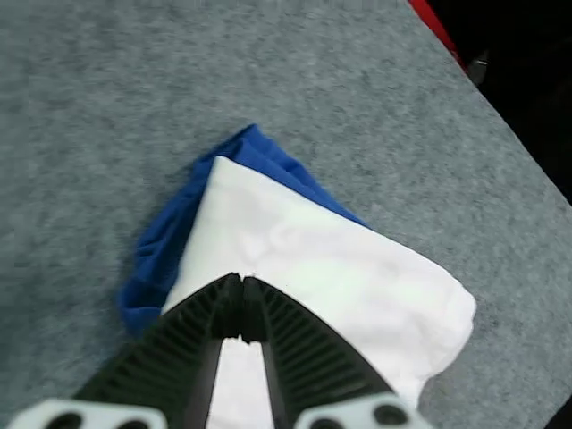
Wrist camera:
Seen from the camera, the blue shirt at pixel (171,246) lies at a depth of 0.23 m.
Measured from the camera, the spot at (136,414) is 0.07 m away.
Measured point to point, the white folded shirt at pixel (304,269) and the spot at (542,197) are 0.22 m apart.
From the lens, the white folded shirt at pixel (304,269) is about 0.24 m away.
The camera sees the spot at (542,197) at a depth of 0.32 m.
The distance from the camera to the spot at (61,315) is 0.23 m.
